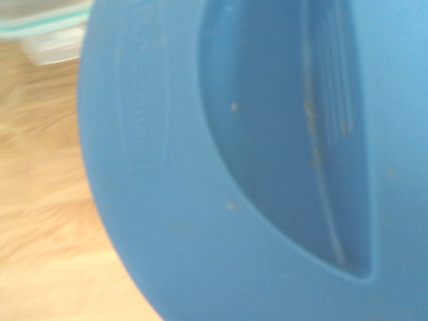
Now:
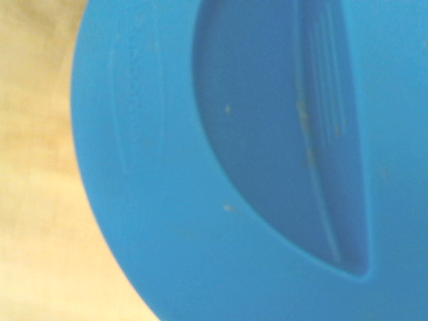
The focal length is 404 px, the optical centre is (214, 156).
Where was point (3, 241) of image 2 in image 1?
[52, 311]
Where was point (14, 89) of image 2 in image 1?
[19, 174]
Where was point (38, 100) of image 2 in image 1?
[42, 176]
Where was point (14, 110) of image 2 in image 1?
[25, 192]
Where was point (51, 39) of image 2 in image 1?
[36, 119]
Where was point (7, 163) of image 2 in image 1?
[33, 240]
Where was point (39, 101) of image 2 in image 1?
[43, 177]
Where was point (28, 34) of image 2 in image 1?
[15, 123]
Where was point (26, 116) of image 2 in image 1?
[36, 193]
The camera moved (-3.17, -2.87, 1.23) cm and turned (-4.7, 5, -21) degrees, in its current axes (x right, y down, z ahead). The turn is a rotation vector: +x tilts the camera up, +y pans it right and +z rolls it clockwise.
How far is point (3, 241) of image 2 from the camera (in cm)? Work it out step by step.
Match in image 1: (52, 311)
Lens distortion: small
Without the rotation = (52, 311) rotated by (4.7, -5, 21) degrees = (-26, 205)
Disparity in y = 205 - 241 = -36 px
Pixels from centre = 205 - 156 = 49 px
Depth = (focal length * move down - pixels from centre * move ahead) / disparity = (404 * (-2.87) - 49 * 1.23) / (-36) = (-1159.48 - 60.27) / (-36) = -1219.75 / (-36) = 33.9 cm
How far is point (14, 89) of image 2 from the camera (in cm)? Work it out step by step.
Match in image 1: (19, 174)
Lens distortion: small
Without the rotation = (19, 174) rotated by (4.7, -5, 21) degrees = (-14, 60)
Disparity in y = 60 - 89 = -29 px
Pixels from centre = 60 - 156 = -96 px
Depth = (focal length * move down - pixels from centre * move ahead) / disparity = (404 * (-2.87) - (-96) * 1.23) / (-29) = (-1159.48 - (-118.08)) / (-29) = -1041.4 / (-29) = 35.9 cm
